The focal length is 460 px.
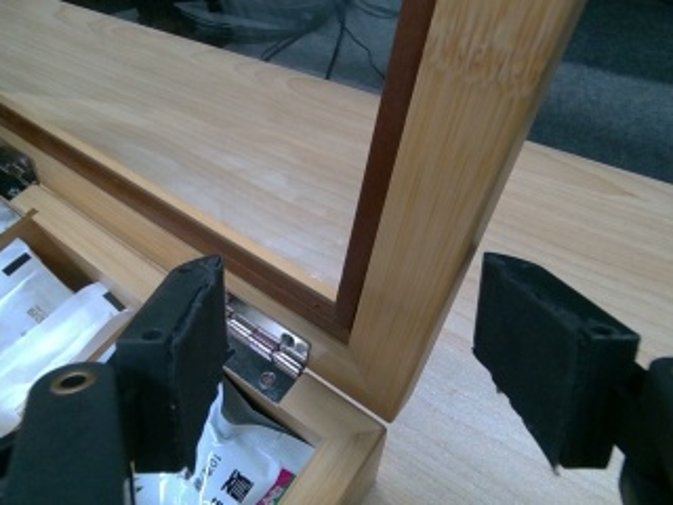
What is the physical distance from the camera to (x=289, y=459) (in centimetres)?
13.1

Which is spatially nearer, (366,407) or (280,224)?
(366,407)

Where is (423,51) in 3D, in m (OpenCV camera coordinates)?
(0.014, -0.032, 0.073)

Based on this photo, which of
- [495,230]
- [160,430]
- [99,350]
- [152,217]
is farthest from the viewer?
[495,230]

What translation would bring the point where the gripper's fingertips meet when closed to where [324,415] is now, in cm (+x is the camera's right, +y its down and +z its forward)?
(-0.6, 3.6, 0.8)

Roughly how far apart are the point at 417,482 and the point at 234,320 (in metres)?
0.101

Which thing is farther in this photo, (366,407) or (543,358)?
(366,407)

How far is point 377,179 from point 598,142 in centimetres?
134.4

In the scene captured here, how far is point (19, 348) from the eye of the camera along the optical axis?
0.160m

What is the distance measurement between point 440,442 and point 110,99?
31.7 centimetres

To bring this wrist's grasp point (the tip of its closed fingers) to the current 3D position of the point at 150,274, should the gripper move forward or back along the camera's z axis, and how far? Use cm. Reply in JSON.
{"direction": "forward", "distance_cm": 3.5}

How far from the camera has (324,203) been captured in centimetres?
26.4

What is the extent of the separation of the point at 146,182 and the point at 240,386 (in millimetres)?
76

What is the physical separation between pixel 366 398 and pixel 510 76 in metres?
0.085

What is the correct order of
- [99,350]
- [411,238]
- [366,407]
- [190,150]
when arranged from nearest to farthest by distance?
[411,238]
[366,407]
[99,350]
[190,150]

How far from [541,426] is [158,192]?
0.421 ft

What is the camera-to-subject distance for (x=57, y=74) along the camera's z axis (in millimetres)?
351

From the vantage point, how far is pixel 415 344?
101mm

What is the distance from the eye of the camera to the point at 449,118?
76 mm

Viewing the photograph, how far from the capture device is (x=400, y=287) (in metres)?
0.099

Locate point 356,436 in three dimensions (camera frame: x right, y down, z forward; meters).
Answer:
(0.005, 0.047, 0.117)

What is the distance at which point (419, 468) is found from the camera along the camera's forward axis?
181 mm

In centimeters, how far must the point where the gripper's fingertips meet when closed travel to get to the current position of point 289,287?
2.1

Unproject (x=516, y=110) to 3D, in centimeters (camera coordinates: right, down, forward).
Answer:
(2.6, -2.1, 6.9)

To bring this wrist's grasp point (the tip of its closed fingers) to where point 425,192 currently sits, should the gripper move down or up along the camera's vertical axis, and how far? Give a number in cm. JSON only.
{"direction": "up", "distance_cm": 1.7}

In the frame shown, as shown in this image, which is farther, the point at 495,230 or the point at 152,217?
the point at 495,230

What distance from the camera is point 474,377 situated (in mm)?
202
